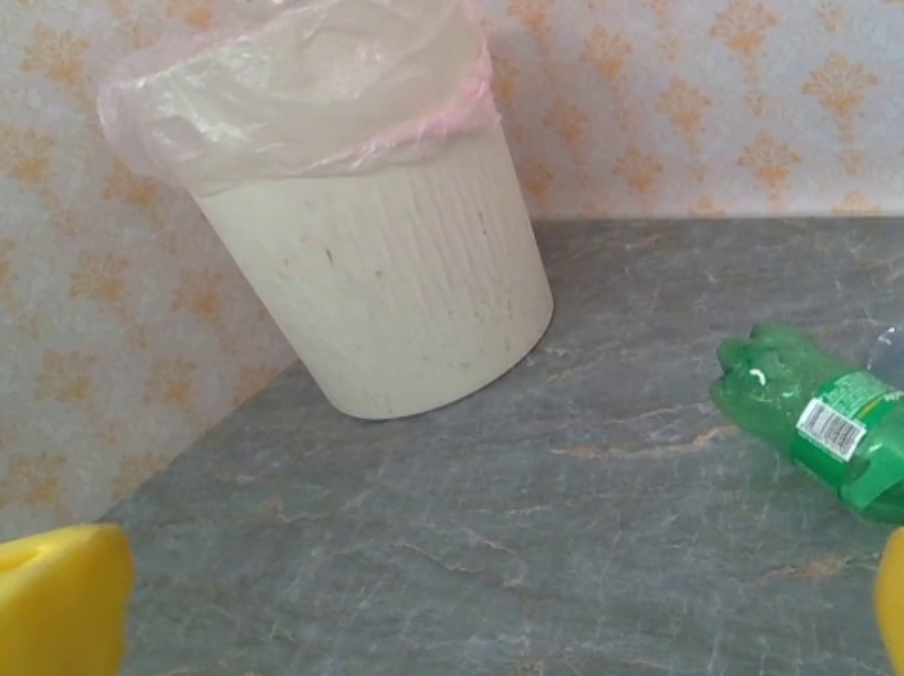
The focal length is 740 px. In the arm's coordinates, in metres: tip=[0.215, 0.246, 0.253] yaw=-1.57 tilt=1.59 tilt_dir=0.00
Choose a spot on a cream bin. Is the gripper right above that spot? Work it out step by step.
Cream bin: pixel (374, 273)
Where the gripper would land: below the picture
Offset right in the picture ≈ -0.136 m
Offset up in the picture ≈ 0.400 m
Picture right, in the arm's axes = (cos(yaw), sin(yaw)) = (cos(-1.57), sin(-1.57)) = (0.001, -1.000)
Picture up, in the arm's axes = (-sin(yaw), cos(yaw)) = (1.000, 0.001)
Move = offset right × picture right + offset up × picture up = -0.136 × (0.001, -1.000) + 0.400 × (1.000, 0.001) = (0.400, 0.136) m
Target = tip + move = (0.215, 0.246) + (0.400, 0.136) = (0.615, 0.382) m
Length of the move = √(0.400² + 0.136²) = 0.422 m
Lined up (within 0.02 m)? 0.422 ≥ 0.02, so no
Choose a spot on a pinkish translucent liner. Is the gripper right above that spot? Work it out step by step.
Pinkish translucent liner: pixel (298, 74)
Where the gripper would land: below the picture
Offset right in the picture ≈ -0.117 m
Offset up in the picture ≈ 0.382 m
Picture right, in the arm's axes = (cos(yaw), sin(yaw)) = (cos(-1.57), sin(-1.57)) = (0.001, -1.000)
Picture up, in the arm's axes = (-sin(yaw), cos(yaw)) = (1.000, 0.001)
Move = offset right × picture right + offset up × picture up = -0.117 × (0.001, -1.000) + 0.382 × (1.000, 0.001) = (0.382, 0.117) m
Target = tip + move = (0.215, 0.246) + (0.382, 0.117) = (0.597, 0.363) m
Length of the move = √(0.382² + 0.117²) = 0.400 m
Lined up (within 0.02 m)? 0.400 ≥ 0.02, so no
